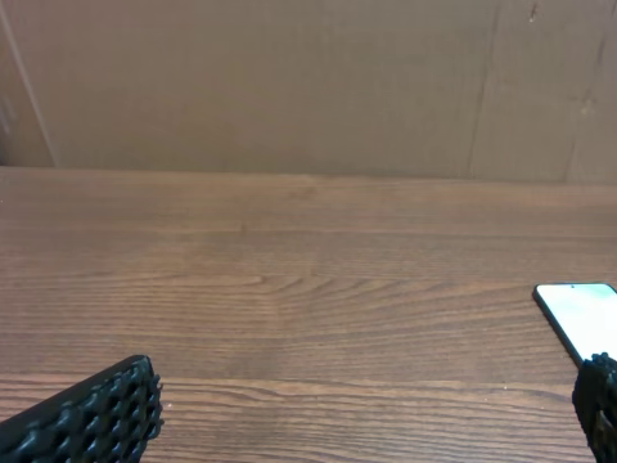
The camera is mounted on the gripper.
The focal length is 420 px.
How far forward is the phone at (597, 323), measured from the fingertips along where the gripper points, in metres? 0.206 metres.
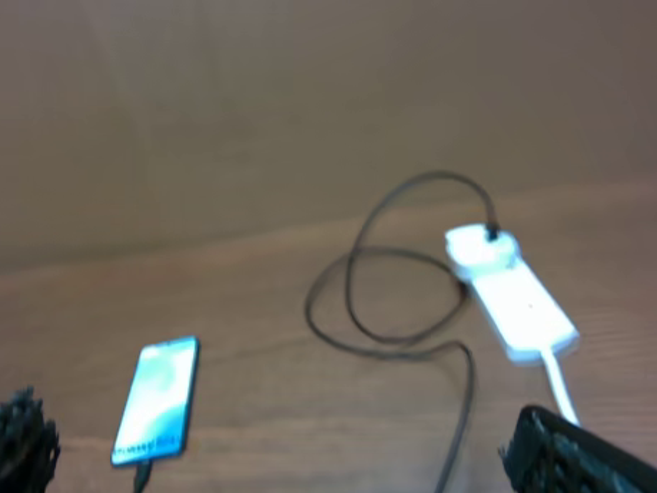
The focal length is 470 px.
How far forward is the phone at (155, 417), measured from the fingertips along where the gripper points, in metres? 0.294 metres.
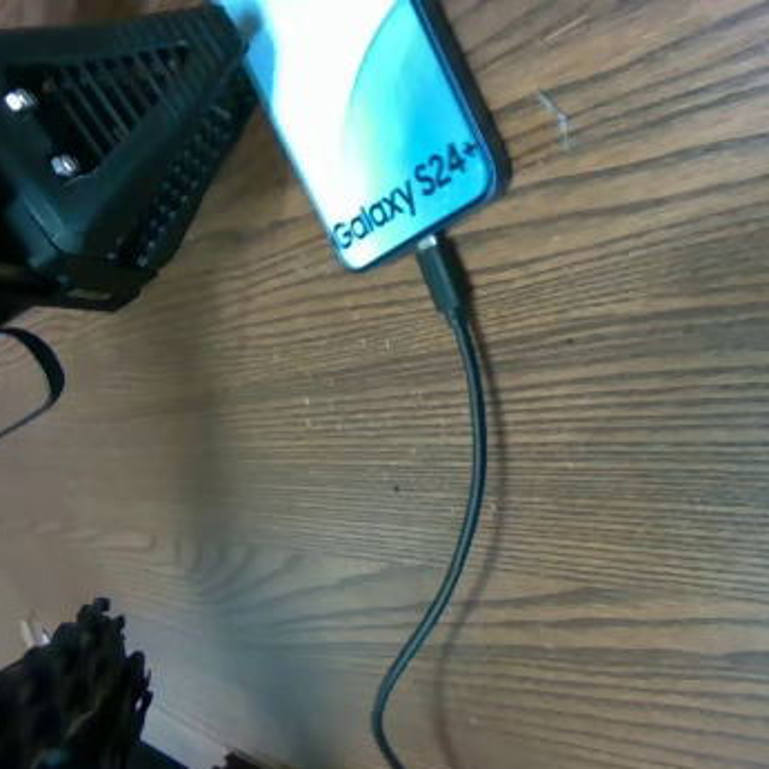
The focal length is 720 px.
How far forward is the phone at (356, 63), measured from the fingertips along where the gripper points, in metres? 0.156 metres.
